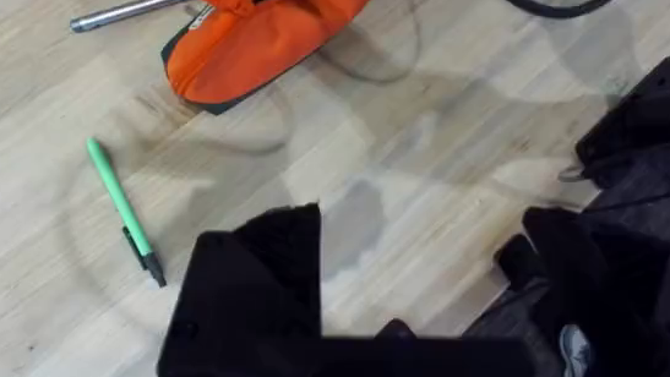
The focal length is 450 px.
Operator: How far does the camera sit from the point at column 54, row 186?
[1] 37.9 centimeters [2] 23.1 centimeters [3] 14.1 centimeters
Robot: 1
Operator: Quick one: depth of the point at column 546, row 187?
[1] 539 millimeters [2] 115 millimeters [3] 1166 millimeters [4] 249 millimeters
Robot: 1
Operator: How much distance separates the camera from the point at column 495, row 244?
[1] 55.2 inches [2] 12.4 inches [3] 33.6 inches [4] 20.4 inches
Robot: 4
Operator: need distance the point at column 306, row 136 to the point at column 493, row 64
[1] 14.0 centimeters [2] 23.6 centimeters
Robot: 2
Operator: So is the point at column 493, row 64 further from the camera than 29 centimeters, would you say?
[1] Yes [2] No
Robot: 1
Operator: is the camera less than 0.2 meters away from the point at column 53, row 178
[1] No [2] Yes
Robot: 1
